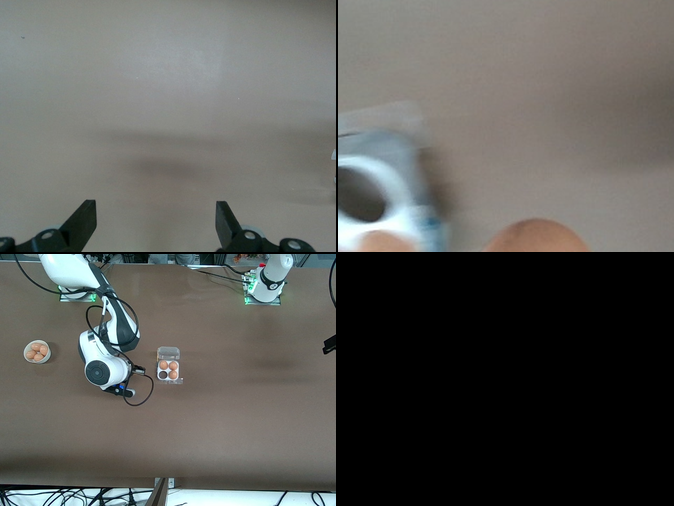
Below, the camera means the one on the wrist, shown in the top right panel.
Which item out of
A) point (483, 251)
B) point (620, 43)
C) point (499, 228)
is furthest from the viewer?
point (499, 228)

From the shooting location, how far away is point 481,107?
278 millimetres

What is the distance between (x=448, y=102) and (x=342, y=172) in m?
0.070

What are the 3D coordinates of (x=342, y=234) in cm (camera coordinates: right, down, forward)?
(-9.1, 6.1, 29.1)

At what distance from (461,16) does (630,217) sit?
15.4 cm

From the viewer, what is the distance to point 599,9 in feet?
0.793

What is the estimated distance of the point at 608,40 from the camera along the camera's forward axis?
0.816ft

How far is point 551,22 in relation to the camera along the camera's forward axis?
24.9 centimetres

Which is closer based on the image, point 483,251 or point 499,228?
point 483,251

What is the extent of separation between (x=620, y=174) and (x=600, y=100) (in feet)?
0.162

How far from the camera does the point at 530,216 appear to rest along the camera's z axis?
0.310m

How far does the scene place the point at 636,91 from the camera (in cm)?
25.9

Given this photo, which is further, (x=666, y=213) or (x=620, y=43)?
(x=666, y=213)

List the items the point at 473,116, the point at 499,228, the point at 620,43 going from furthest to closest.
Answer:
the point at 499,228, the point at 473,116, the point at 620,43

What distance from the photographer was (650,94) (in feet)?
0.849

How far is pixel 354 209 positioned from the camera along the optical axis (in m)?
0.296

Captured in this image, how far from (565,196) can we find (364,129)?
12.2 cm

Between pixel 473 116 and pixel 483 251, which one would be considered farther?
pixel 473 116

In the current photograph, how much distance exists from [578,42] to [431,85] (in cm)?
8.2

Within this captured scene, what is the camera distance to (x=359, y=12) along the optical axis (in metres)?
0.262

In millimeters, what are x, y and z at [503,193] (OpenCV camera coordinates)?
(-1, 41, 304)

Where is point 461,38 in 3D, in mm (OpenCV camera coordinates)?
(-21, -44, 260)

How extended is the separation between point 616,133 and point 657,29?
62mm
